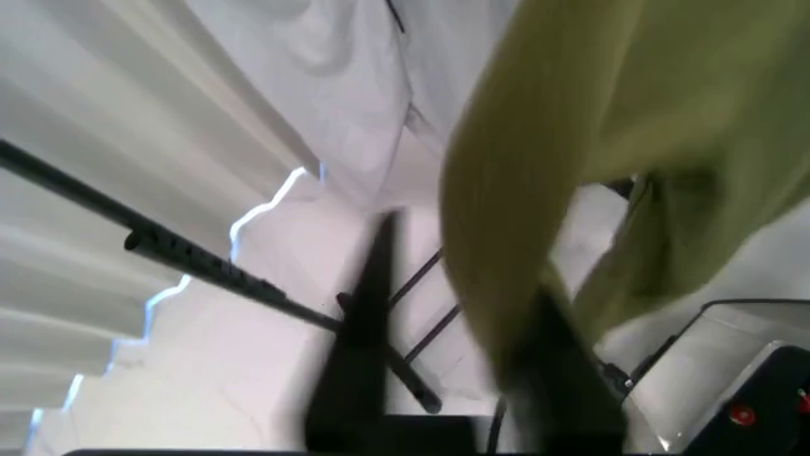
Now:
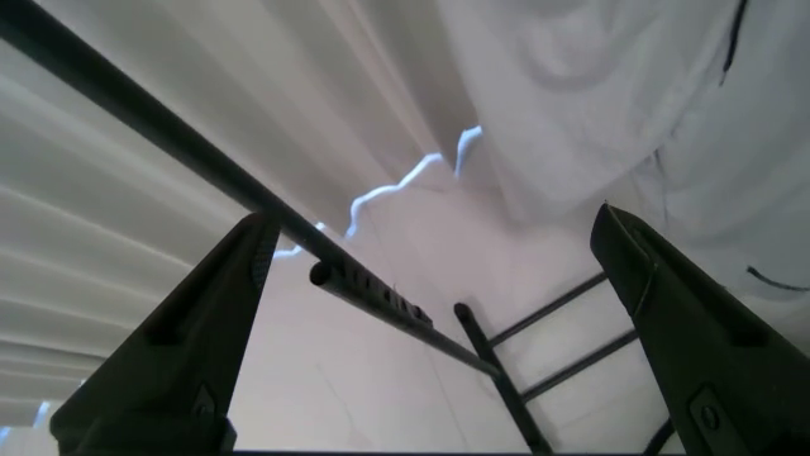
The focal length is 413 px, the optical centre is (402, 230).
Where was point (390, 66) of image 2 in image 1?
[229, 89]
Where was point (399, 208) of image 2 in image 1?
[276, 223]
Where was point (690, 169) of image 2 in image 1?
[440, 118]
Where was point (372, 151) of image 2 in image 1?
[237, 173]
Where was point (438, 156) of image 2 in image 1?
[302, 170]
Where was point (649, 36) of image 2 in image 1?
[355, 18]
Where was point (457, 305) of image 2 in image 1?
[339, 295]
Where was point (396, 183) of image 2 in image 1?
[269, 200]
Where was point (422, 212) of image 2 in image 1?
[297, 222]
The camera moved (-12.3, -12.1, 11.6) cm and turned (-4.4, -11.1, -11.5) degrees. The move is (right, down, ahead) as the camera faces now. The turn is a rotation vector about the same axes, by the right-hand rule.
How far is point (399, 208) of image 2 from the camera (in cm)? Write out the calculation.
Match in image 1: (276, 223)
Lens distortion: small
Without the rotation = (276, 223) rotated by (4.4, 11.1, 11.5) degrees = (365, 176)
Disparity in x = 365 - 399 = -34 px
Pixels from centre = 365 - 402 = -37 px
Depth = (focal length * move right - pixels from centre * move ahead) / disparity = (413 * (-12.3) - (-37) * 11.6) / (-34) = (-5079.9 - (-429.2)) / (-34) = -4650.7 / (-34) = 136.8 cm
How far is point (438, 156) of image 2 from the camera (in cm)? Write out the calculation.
Match in image 1: (302, 170)
Lens distortion: small
Without the rotation = (302, 170) rotated by (4.4, 11.1, 11.5) degrees = (399, 128)
Disparity in x = 399 - 438 = -39 px
Pixels from centre = 399 - 402 = -3 px
Depth = (focal length * move right - pixels from centre * move ahead) / disparity = (413 * (-12.3) - (-3) * 11.6) / (-39) = (-5079.9 - (-34.8)) / (-39) = -5045.1 / (-39) = 129.4 cm
